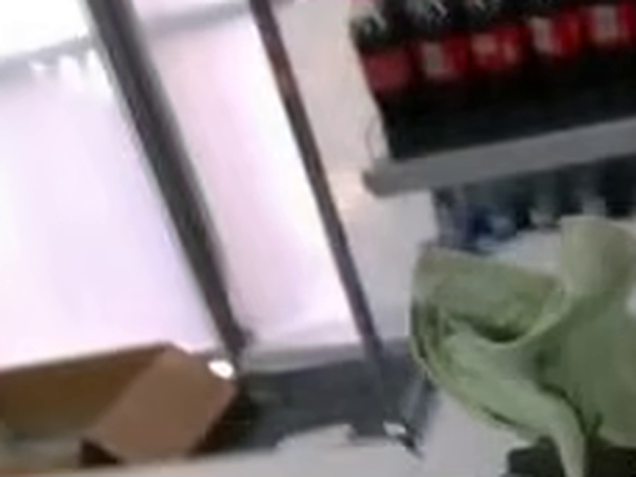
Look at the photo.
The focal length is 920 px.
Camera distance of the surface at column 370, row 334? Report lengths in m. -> About 1.206 metres
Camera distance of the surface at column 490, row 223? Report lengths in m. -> About 1.293 metres
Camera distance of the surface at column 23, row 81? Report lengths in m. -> About 2.083 metres
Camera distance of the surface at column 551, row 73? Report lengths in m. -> About 1.071 metres
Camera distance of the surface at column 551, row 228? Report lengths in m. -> About 1.189 metres
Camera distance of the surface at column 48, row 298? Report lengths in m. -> About 2.319 metres
